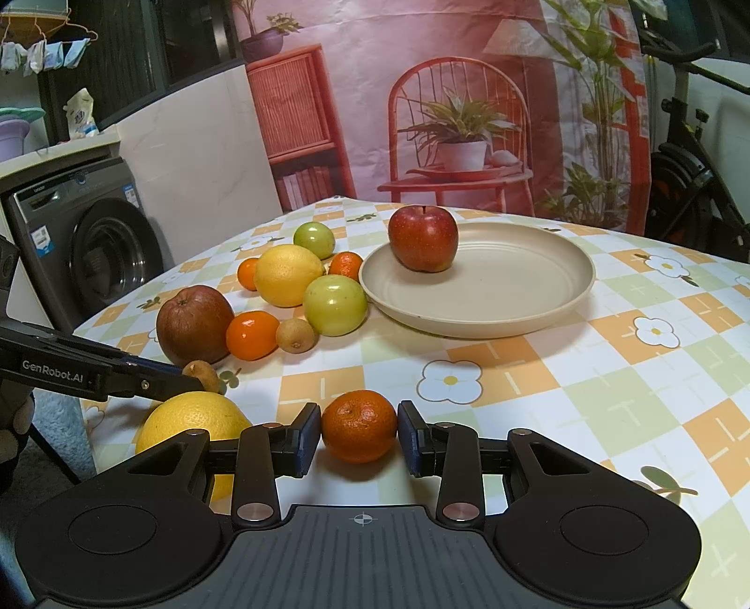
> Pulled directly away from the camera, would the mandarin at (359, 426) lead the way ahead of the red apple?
No
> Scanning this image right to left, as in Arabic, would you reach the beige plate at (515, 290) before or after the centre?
Before
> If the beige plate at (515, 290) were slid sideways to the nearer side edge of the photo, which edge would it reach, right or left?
Right
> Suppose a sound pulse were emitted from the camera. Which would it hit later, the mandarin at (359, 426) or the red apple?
The red apple
